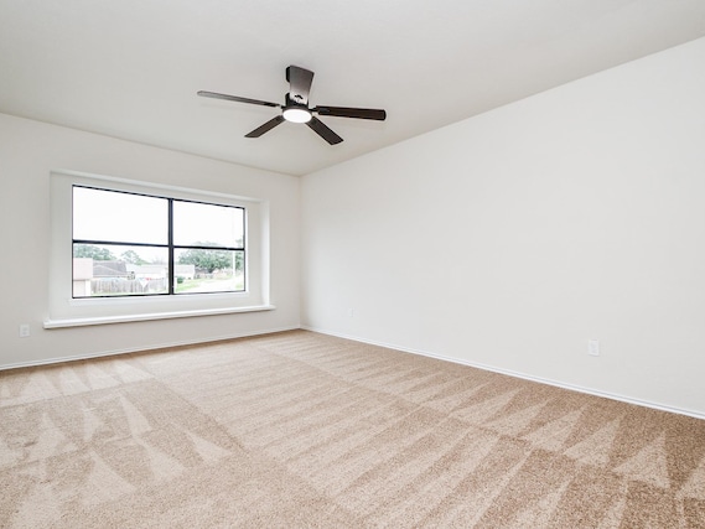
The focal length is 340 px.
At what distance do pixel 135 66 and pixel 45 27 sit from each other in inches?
20.7

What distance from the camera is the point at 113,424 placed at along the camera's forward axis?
2420 mm

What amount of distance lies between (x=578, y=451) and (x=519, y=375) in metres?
1.32

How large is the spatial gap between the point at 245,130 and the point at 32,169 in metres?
2.26

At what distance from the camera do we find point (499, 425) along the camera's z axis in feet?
7.39

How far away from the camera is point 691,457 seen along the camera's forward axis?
1811mm

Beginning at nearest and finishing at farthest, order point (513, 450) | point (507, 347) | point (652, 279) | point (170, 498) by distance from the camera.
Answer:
point (170, 498), point (513, 450), point (652, 279), point (507, 347)

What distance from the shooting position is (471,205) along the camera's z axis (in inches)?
142

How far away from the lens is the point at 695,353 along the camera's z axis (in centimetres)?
229

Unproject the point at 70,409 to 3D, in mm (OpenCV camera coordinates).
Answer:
(-2101, 1083, 2676)

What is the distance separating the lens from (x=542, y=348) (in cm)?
306

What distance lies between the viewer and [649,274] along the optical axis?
2.48m

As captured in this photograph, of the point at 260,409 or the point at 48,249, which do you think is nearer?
the point at 260,409

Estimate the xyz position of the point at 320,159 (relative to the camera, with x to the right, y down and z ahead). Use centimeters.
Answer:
(-45, -152, 498)

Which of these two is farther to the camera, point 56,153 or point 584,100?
point 56,153

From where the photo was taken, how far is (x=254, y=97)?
3.19m

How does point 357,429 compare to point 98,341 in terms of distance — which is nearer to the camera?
point 357,429

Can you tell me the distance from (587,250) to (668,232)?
53 centimetres

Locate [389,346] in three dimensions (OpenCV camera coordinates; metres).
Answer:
(0.49, 1.06, 4.44)

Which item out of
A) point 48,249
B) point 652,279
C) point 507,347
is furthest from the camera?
point 48,249

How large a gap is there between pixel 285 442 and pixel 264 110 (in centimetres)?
298

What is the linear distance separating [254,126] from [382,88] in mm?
1607

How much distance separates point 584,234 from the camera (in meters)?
2.81
